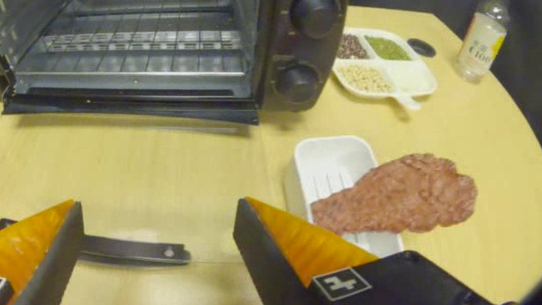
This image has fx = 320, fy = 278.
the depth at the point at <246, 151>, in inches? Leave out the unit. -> 11.5
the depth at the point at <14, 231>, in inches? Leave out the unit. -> 3.6
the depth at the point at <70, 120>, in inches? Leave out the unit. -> 10.6
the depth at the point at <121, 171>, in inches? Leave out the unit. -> 9.9
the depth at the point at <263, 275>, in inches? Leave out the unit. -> 4.7
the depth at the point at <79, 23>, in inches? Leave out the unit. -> 12.0
